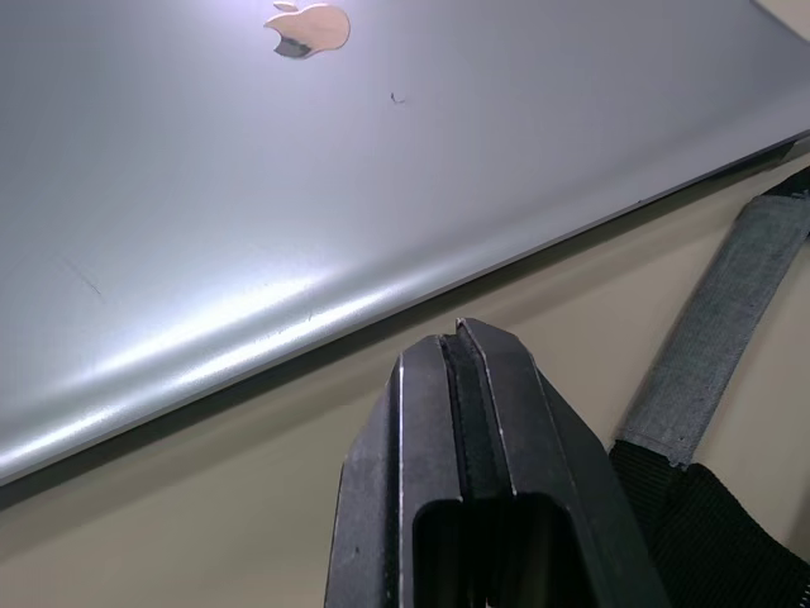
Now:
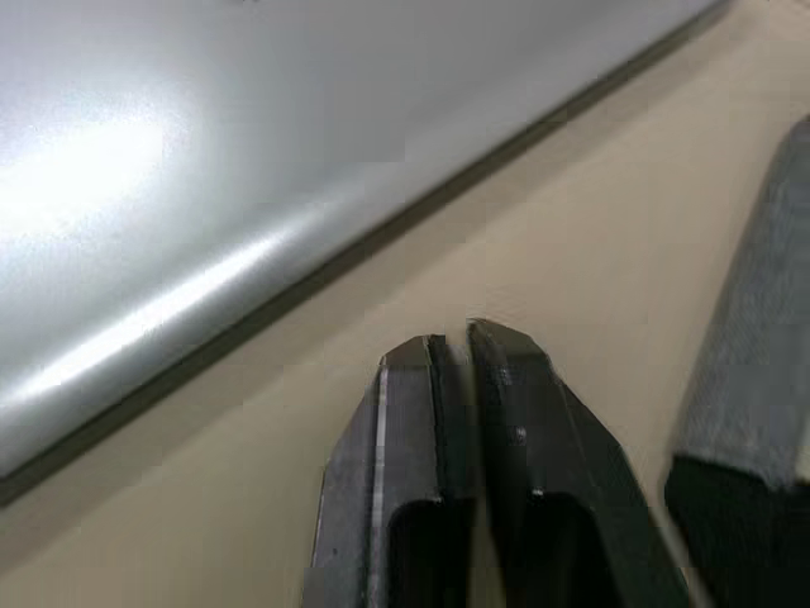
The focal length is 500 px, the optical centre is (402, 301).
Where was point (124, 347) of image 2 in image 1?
[233, 331]
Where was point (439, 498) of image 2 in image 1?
on the gripper
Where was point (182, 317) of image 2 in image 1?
[274, 312]
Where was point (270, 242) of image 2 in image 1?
[340, 260]
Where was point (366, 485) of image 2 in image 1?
on the gripper
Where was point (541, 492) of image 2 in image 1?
on the gripper
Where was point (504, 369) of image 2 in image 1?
on the gripper
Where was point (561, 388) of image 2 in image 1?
on the gripper
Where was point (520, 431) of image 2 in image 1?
on the gripper
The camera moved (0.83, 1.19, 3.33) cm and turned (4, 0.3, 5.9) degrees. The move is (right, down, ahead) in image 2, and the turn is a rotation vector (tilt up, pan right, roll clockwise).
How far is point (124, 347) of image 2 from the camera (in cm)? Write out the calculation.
Match in image 1: (233, 331)
Lens distortion: small
Without the rotation = (233, 331) rotated by (-4, -0.3, -5.9) degrees = (235, 384)
Disparity in x = 235 - 124 = 111 px
Pixels from centre = 235 - 402 = -167 px
Depth = (focal length × move right - pixels from centre × move ahead) / disparity = (500 × 0.83 - (-167) × 3.33) / 111 = (415 - (-556.11)) / 111 = 971.11 / 111 = 8.7 cm
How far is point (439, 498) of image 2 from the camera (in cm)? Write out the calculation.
Match in image 1: it moves with the camera, so can't triangulate
Depth ≈ 5.9 cm
